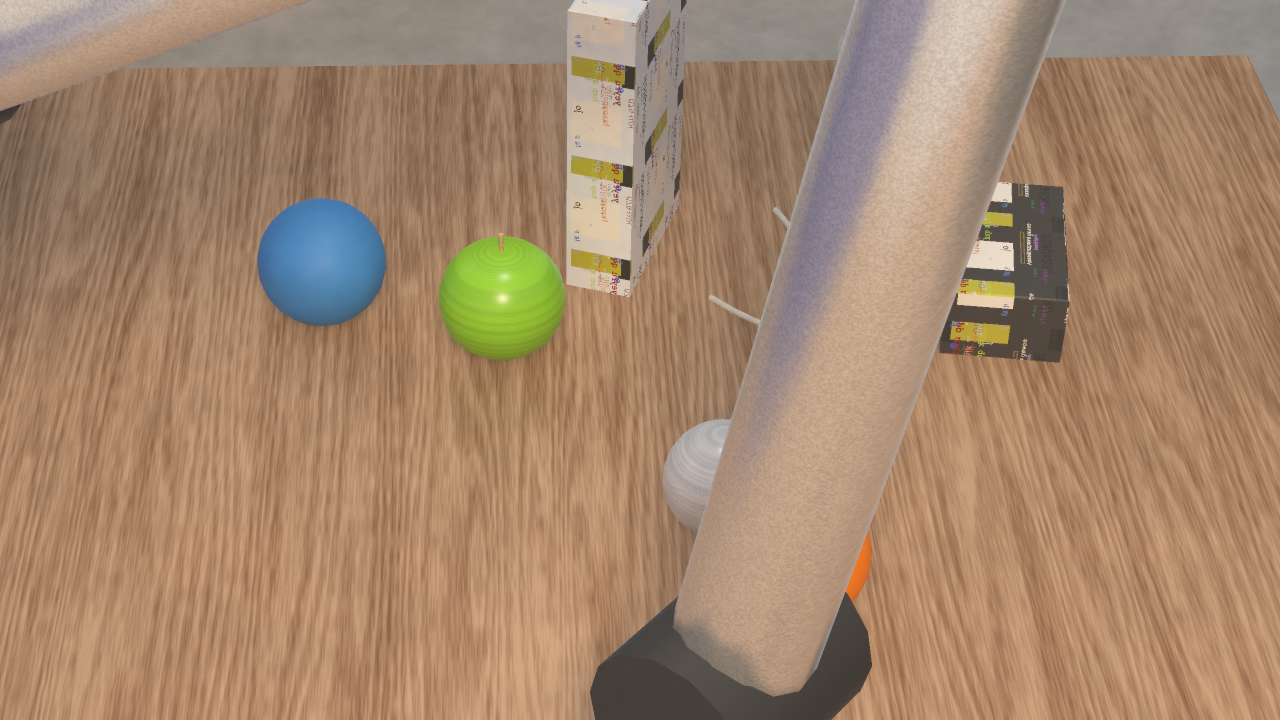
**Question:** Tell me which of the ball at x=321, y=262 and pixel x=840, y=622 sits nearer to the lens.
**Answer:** pixel x=840, y=622

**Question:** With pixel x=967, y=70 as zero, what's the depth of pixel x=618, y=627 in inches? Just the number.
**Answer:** 16.8

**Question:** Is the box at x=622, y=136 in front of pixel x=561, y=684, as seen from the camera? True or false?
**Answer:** False.

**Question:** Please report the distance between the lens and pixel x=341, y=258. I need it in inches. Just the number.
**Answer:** 48.6

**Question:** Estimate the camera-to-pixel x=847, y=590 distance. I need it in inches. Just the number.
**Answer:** 42.6

